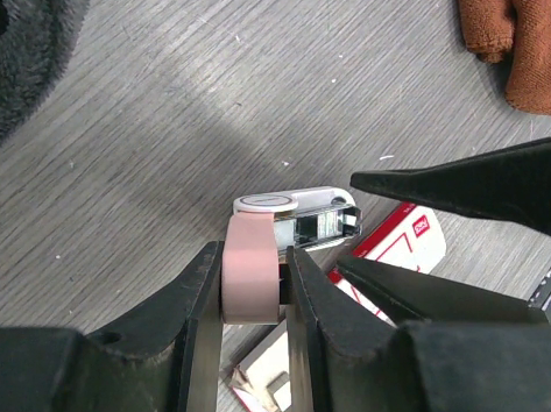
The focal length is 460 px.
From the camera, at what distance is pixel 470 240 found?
11.13 inches

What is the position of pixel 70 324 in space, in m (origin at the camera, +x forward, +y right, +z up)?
(0.163, -0.074, -0.043)

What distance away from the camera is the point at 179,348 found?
0.068m

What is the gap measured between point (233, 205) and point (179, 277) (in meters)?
0.076

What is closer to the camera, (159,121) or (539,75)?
(159,121)

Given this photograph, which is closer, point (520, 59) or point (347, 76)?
point (347, 76)

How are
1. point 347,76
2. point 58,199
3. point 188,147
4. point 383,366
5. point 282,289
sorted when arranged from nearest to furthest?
point 383,366 < point 282,289 < point 58,199 < point 188,147 < point 347,76

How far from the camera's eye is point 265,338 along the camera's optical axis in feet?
0.690

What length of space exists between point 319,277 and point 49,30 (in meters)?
0.079

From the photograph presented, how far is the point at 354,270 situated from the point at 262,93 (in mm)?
82

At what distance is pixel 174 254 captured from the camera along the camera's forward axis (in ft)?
0.592

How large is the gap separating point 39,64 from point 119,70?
0.247 feet

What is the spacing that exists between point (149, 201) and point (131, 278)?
0.099 ft

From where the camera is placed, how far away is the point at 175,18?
0.545ft

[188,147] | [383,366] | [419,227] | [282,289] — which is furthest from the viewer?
[419,227]

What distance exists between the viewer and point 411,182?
6.03 inches

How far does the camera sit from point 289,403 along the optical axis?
0.214 m

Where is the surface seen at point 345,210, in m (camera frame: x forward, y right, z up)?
(0.204, 0.031, -0.002)

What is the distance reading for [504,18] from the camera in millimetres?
237

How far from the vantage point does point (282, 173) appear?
0.202 m

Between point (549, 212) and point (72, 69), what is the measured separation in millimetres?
145

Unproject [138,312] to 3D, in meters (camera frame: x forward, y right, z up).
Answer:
(0.088, -0.027, -0.021)
